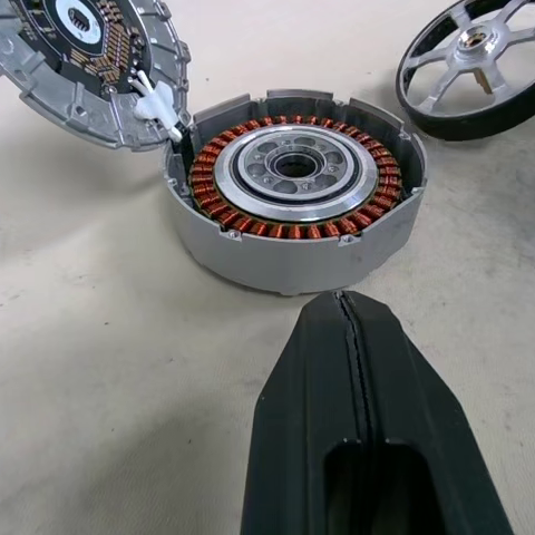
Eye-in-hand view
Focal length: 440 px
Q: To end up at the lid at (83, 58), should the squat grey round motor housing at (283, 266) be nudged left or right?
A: left
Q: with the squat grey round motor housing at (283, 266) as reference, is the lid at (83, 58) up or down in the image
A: up
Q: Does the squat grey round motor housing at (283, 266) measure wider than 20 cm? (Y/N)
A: N
